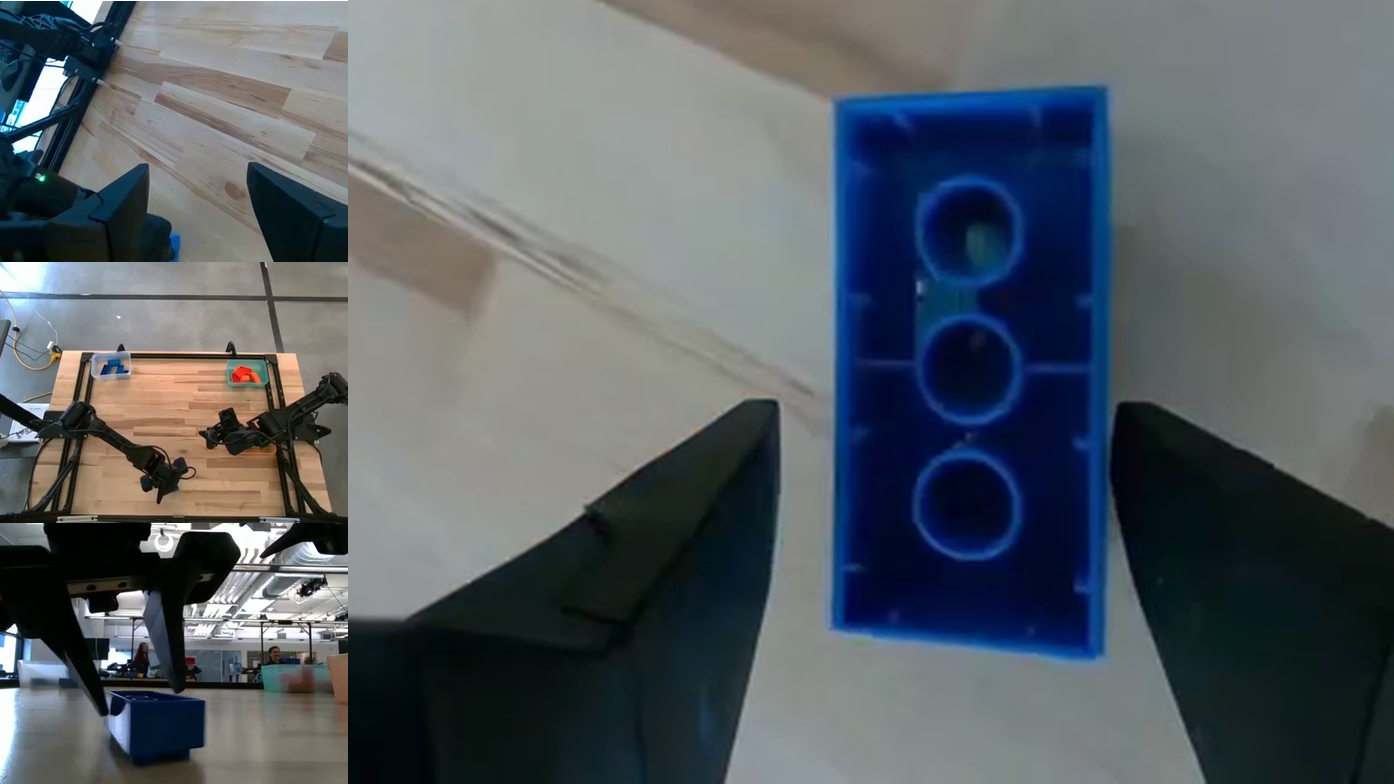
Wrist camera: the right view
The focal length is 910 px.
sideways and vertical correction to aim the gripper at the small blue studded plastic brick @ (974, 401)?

right by 0.000 m, up by 0.011 m

